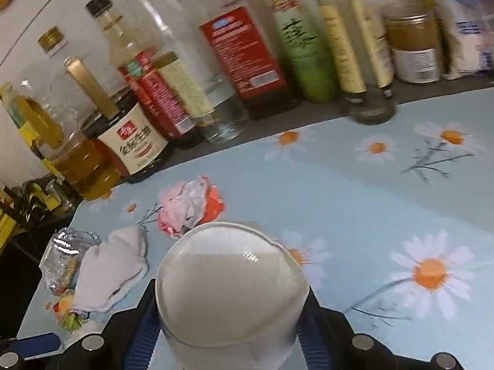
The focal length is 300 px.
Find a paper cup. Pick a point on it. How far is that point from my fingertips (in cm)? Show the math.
Where the fingertips would meet: pixel (228, 295), depth ≈ 12.9 cm
Paper cup: pixel (229, 294), depth ≈ 10.7 cm
Ahead = object depth - fingertip depth = 10.7 - 12.9 = -2.2 cm
Right of the fingertips ≈ 0.0 cm
Down from the fingertips ≈ -0.6 cm
Distance = sqrt(ahead^2 + right^2 + down^2) = sqrt((-2.2)^2 + 0.0^2 + (-0.6)^2) = 2.3 cm
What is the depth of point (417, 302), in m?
0.148
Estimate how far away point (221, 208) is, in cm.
29.1
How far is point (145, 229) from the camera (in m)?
0.343
